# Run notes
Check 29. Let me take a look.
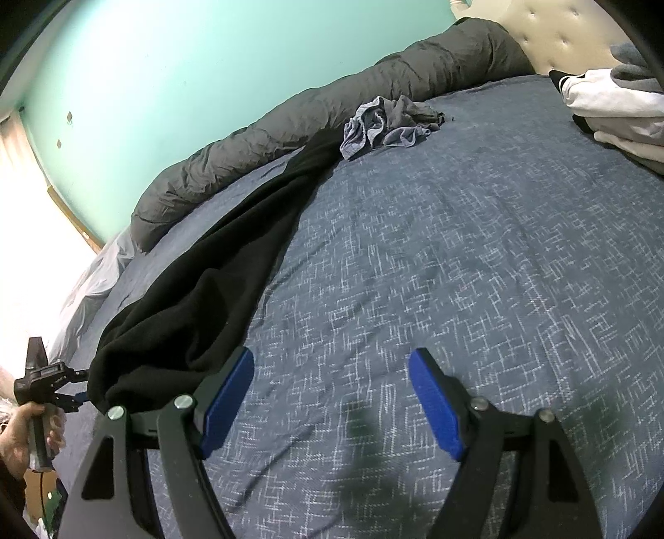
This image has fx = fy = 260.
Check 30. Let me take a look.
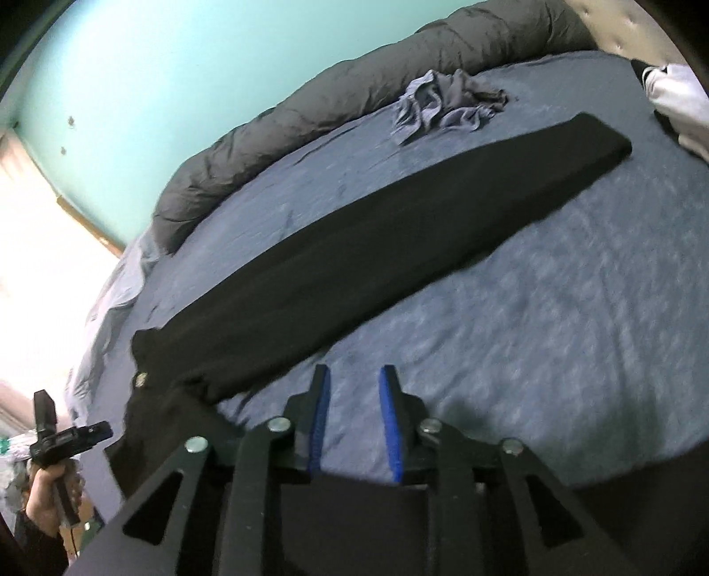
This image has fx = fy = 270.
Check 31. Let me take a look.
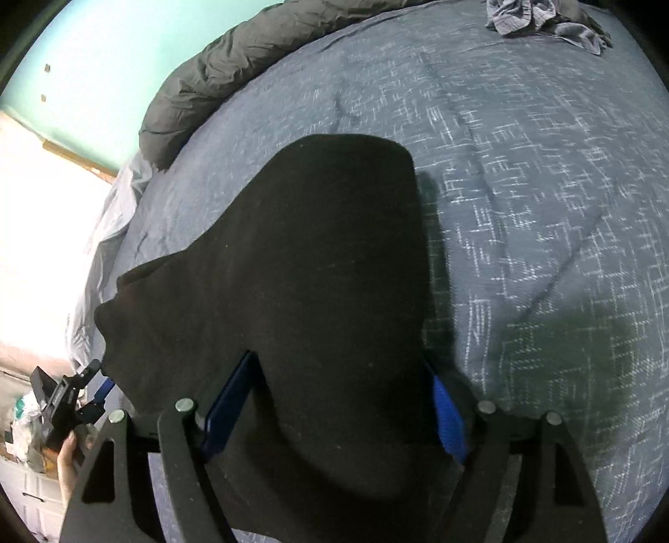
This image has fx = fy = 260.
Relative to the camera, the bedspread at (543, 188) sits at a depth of 0.100 metres.
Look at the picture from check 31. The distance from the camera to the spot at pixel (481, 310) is 0.105 metres.
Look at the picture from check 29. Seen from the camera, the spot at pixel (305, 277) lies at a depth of 0.272 metres.
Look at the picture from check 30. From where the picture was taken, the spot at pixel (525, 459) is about 0.057 metres away.
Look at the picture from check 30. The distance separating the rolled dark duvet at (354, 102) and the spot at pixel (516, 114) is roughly 0.489 metres.
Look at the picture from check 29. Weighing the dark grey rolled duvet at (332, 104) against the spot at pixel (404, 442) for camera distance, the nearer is the spot at pixel (404, 442).
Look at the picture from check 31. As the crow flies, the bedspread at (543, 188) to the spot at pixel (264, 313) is 0.166 metres.
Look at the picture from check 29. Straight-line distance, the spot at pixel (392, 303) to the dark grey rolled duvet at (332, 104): 0.801 metres.
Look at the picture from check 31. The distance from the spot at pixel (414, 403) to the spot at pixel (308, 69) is 0.507 metres.
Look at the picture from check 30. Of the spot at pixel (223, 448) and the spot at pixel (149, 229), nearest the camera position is the spot at pixel (223, 448).
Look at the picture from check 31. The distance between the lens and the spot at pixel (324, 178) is 0.117 metres.
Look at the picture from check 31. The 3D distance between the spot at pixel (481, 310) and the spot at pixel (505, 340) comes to 0.018 metres.
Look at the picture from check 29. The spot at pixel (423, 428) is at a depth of 0.122 metres.
